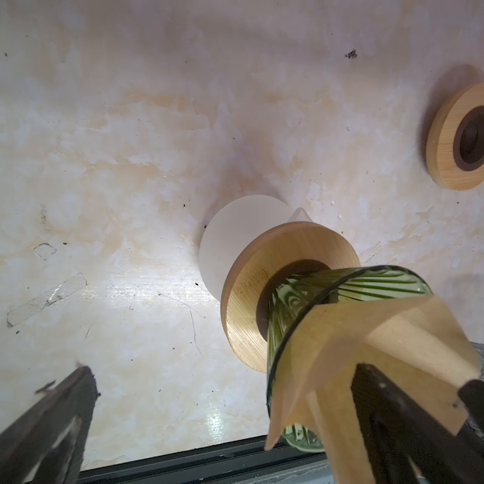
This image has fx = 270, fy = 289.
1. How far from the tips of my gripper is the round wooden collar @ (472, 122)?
35.5cm
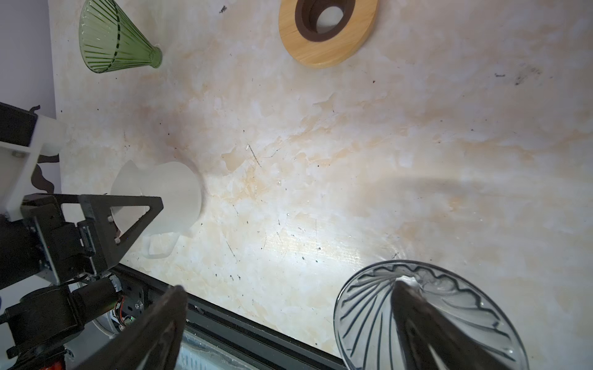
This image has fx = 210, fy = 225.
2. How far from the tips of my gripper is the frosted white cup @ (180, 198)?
30.0cm
